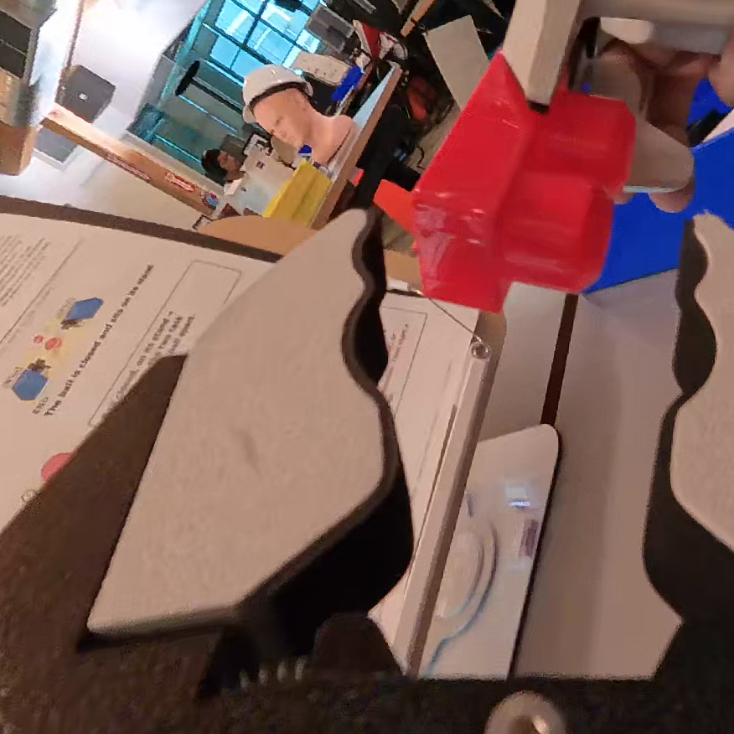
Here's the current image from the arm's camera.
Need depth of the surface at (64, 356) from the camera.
47.1 cm
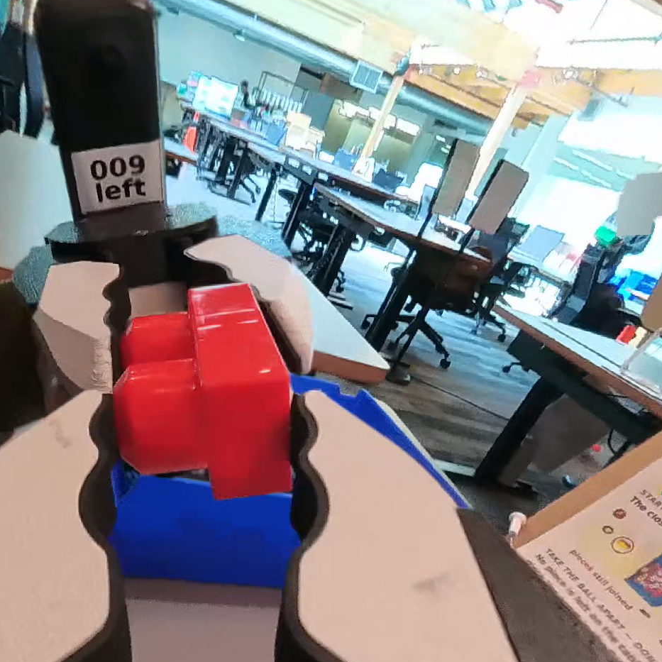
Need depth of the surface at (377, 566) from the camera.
8.0 cm
